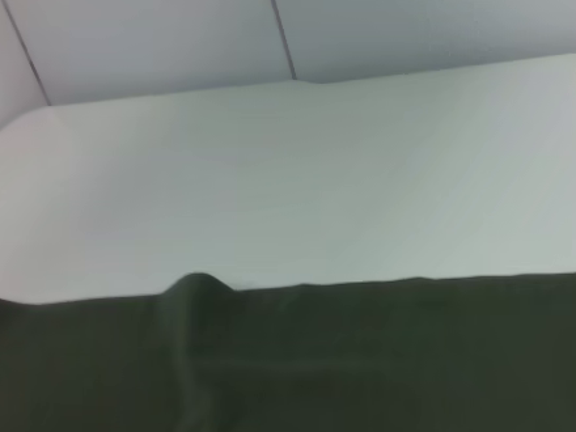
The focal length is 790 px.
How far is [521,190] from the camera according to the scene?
58.4 centimetres

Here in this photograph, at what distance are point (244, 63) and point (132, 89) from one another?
17.3 centimetres

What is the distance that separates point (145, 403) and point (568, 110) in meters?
0.434

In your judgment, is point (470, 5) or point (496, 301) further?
point (470, 5)

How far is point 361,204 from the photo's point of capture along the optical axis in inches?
24.85

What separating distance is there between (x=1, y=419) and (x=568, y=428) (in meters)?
0.342

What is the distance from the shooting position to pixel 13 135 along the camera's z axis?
1.032 meters

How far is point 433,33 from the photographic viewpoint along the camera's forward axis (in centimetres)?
83.5

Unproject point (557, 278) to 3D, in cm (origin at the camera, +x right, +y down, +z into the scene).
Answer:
(16.5, 3.8, 48.1)

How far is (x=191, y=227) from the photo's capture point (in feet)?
2.223

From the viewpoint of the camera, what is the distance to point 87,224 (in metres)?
0.740

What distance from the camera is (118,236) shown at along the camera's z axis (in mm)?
700

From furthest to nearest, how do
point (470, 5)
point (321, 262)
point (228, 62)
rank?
point (228, 62)
point (470, 5)
point (321, 262)

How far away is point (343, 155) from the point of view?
0.723 metres

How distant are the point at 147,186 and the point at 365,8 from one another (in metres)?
0.302

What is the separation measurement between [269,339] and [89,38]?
645 mm

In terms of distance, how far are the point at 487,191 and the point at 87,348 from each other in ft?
1.022

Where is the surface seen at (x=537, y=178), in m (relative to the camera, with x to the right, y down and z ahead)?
(0.188, -0.028, 0.593)

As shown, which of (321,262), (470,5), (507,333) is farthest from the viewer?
(470,5)

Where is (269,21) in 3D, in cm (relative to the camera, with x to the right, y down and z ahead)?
(-2.1, -22.1, 90.9)

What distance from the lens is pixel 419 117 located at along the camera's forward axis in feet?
2.469

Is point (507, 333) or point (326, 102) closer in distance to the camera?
point (507, 333)

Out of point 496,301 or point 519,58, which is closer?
point 496,301
